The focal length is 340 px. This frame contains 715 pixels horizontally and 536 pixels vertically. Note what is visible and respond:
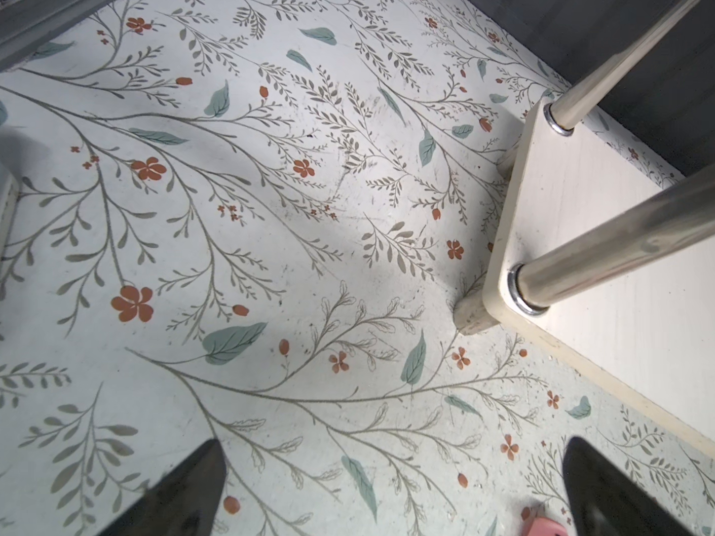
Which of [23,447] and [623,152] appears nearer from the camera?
[23,447]

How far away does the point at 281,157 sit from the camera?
24.4cm

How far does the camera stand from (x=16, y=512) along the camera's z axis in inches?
5.91

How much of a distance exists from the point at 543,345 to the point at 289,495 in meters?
0.157

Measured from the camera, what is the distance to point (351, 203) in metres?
0.249

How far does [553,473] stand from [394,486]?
0.119 m

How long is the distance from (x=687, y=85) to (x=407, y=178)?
44.1 cm

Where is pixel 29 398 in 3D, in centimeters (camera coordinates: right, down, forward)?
(-13.8, 5.2, 16.3)

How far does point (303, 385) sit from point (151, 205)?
12.8 cm

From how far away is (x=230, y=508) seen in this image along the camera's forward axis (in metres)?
0.169

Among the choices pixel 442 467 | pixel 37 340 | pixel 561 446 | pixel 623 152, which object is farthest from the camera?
pixel 623 152

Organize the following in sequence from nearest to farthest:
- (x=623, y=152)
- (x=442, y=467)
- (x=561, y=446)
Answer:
1. (x=442, y=467)
2. (x=561, y=446)
3. (x=623, y=152)

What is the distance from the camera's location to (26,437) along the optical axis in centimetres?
15.8

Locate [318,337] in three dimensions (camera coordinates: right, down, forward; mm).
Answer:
(-22, 38, 209)

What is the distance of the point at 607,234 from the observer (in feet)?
0.445

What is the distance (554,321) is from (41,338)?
0.835 feet

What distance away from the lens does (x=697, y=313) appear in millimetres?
234

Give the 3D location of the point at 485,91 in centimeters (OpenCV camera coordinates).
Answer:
(13.9, -17.8, 35.3)

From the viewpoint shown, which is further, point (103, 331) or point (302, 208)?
point (302, 208)

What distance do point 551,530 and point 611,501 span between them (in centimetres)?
16.8

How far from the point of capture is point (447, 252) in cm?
26.1

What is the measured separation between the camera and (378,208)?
25.5 centimetres

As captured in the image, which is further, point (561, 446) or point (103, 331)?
point (561, 446)
